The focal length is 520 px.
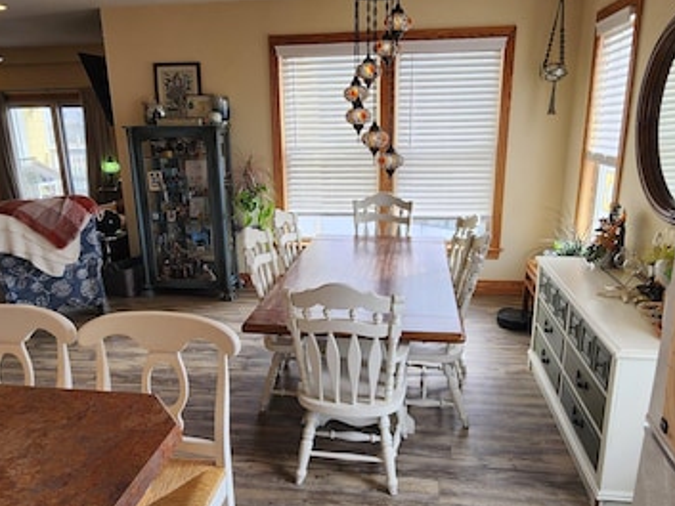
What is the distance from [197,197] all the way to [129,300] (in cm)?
108

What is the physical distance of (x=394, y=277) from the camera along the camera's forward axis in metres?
2.58

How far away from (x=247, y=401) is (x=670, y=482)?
79.4 inches

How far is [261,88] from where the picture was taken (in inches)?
168

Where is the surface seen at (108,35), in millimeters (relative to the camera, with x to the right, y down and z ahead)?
(-1911, -1813, 4295)

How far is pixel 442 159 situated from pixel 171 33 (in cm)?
245

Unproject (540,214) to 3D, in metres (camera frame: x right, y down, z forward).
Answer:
(1.63, -0.31, 4.20)

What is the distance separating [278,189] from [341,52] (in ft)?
4.06

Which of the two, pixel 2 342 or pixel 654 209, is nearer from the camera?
pixel 2 342

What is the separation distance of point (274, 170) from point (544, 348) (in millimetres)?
2604

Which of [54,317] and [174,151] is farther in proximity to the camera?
[174,151]

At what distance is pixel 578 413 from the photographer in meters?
2.26

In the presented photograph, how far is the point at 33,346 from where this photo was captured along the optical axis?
141 inches

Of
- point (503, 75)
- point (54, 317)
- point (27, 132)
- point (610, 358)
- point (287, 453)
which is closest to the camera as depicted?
point (54, 317)

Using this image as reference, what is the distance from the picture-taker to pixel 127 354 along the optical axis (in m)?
3.37

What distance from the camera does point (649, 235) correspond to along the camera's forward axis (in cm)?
261

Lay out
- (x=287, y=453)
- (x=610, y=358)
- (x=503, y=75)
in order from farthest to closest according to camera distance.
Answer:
(x=503, y=75)
(x=287, y=453)
(x=610, y=358)

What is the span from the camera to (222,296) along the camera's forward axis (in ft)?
14.6

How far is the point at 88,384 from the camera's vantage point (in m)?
3.01

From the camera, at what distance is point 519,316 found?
3.74m

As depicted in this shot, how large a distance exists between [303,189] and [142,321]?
10.5ft

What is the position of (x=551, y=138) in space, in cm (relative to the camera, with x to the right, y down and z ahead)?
(165, -88, 401)

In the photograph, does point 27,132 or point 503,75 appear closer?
point 503,75
